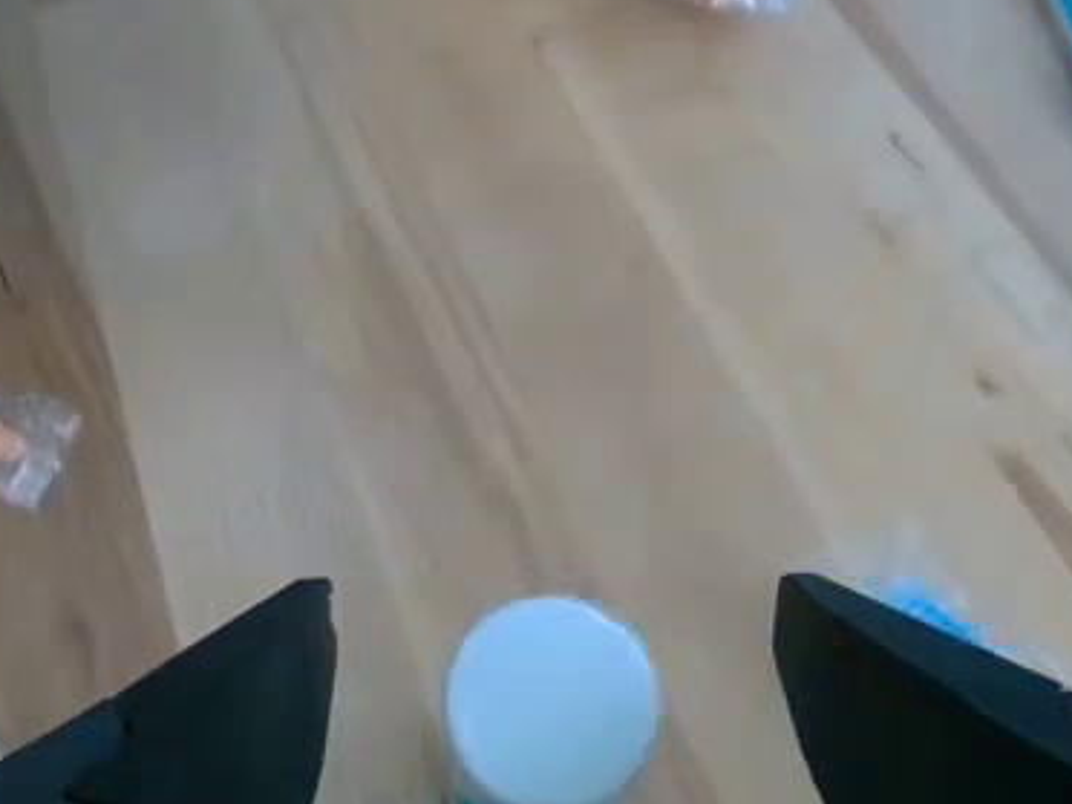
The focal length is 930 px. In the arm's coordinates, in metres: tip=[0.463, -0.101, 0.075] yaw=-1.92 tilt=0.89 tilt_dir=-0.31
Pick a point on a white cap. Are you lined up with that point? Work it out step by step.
White cap: at (551, 690)
Where the gripper would land if lowered straight down: (572, 606)
Offset right in the picture ≈ -0.003 m
Offset up in the picture ≈ -0.012 m
Picture right, in the arm's axes = (cos(yaw), sin(yaw)) = (cos(-1.92), sin(-1.92)) = (-0.342, -0.940)
Picture up, in the arm's axes = (-sin(yaw), cos(yaw)) = (0.940, -0.342)
Move = offset right · picture right + offset up · picture up = -0.003 · (-0.342, -0.940) + (-0.012) · (0.940, -0.342) = (-0.010, 0.007) m
Goal = tip + move = (0.463, -0.101) + (-0.010, 0.007) = (0.453, -0.094) m
Length of the move = √((-0.010)² + 0.007²) = 0.012 m
Lined up (within 0.02 m)? 0.012 < 0.02, so yes
